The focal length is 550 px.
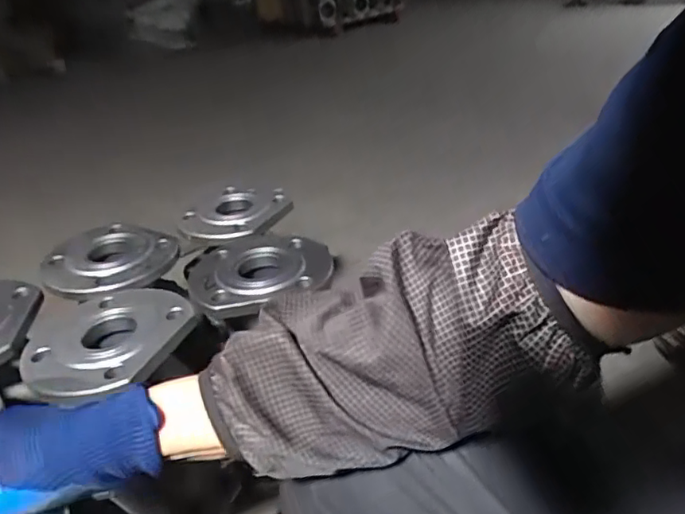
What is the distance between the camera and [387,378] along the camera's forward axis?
1.015ft

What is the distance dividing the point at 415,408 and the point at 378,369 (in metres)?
0.04

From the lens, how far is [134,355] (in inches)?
19.75

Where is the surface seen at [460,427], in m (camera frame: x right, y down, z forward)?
(0.069, 0.100, 0.325)

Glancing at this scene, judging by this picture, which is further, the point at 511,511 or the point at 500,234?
the point at 511,511

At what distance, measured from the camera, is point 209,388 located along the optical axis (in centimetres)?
33.1

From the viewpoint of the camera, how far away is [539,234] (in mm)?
261

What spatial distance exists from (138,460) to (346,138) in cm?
132.2

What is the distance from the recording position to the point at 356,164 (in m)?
1.54

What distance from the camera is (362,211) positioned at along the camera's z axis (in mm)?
1657

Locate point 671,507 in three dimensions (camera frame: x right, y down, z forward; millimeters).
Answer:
(198, 151, 333)

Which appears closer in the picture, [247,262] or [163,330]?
[163,330]

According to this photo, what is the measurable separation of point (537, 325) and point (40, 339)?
1.532 ft

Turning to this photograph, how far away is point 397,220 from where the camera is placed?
1.80 meters

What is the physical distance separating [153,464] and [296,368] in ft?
0.34

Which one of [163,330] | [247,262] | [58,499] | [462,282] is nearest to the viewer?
[462,282]

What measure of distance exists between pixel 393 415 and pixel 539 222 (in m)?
0.14

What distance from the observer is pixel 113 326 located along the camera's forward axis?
56.2 cm

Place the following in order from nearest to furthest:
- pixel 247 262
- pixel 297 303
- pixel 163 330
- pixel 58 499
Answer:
pixel 58 499 → pixel 297 303 → pixel 163 330 → pixel 247 262

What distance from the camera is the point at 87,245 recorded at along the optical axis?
67.6 centimetres

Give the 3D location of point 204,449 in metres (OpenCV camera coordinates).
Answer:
(-0.082, 0.114, 0.328)

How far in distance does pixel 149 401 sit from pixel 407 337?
0.501 ft

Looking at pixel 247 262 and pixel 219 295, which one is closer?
pixel 219 295
